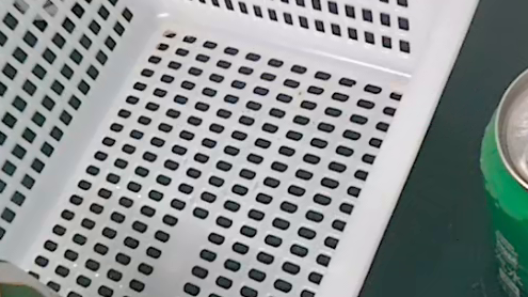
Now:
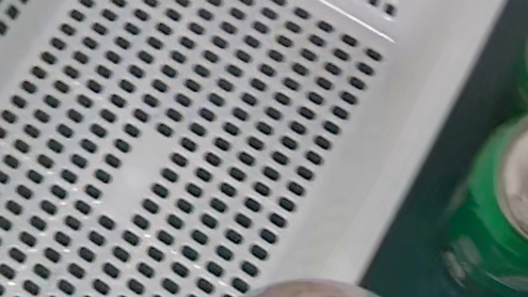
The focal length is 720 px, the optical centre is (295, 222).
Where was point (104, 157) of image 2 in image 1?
[145, 250]
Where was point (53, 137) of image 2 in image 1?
[99, 241]
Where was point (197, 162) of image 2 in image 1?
[233, 237]
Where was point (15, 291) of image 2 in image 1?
out of view
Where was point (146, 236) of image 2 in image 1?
out of view
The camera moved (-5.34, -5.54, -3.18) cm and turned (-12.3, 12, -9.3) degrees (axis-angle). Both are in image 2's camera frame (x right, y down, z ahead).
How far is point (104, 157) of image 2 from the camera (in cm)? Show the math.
Same point in image 1: (145, 250)
Lens distortion: small
Without the rotation = (145, 250) rotated by (12.3, -12, 9.3) degrees = (-16, 50)
Disparity in x = -16 - 104 = -120 px
Pixels from centre = -16 - 295 = -311 px
Depth = (focal length * move right - pixels from centre * move ahead) / disparity = (720 * (-5.34) - (-311) * (-3.18)) / (-120) = (-3844.8 - 988.98) / (-120) = -4833.78 / (-120) = 40.3 cm
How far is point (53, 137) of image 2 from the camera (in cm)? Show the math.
Same point in image 1: (99, 241)
Lens distortion: small, but non-square pixels can throw off triangulation
Estimated depth ≈ 40.2 cm
